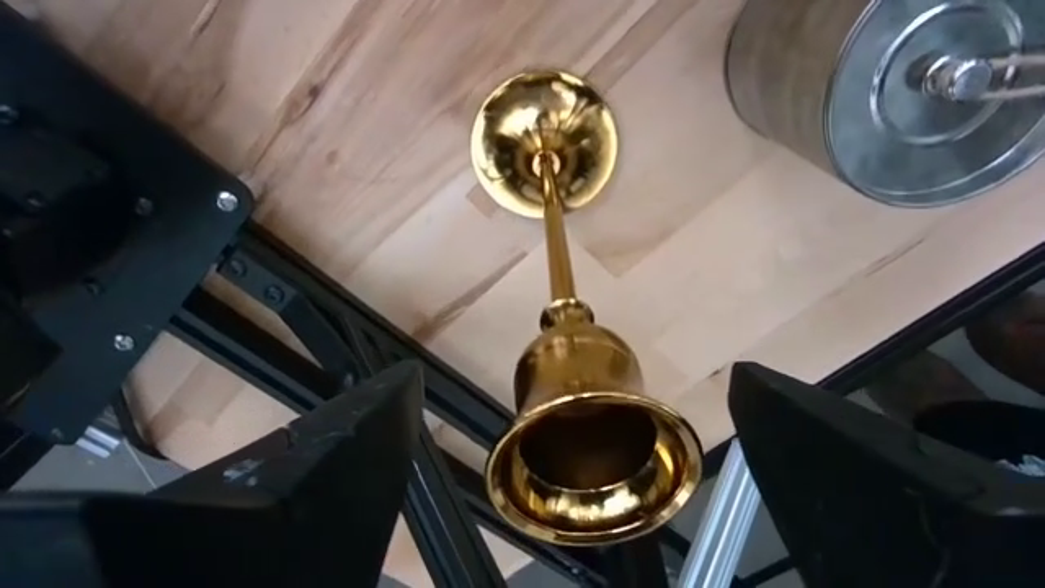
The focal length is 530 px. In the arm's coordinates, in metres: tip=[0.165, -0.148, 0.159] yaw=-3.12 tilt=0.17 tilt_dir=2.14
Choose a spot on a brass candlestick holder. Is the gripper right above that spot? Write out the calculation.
Brass candlestick holder: pixel (593, 464)
Where the gripper would land: (575, 391)
Offset right in the image ≈ -0.001 m
Offset up in the image ≈ 0.002 m
Image right, in the arm's axes = (cos(yaw), sin(yaw)) = (cos(-3.12), sin(-3.12)) = (-1.000, -0.022)
Image up, in the arm's axes = (-sin(yaw), cos(yaw)) = (0.022, -1.000)
Move = offset right × image right + offset up × image up = -0.001 × (-1.000, -0.022) + 0.002 × (0.022, -1.000) = (0.001, -0.002) m
Goal = tip + move = (0.165, -0.148) + (0.001, -0.002) = (0.166, -0.150) m
Length of the move = √(0.001² + (-0.002)²) = 0.002 m
Lined up (within 0.02 m)? 0.002 < 0.02, so yes
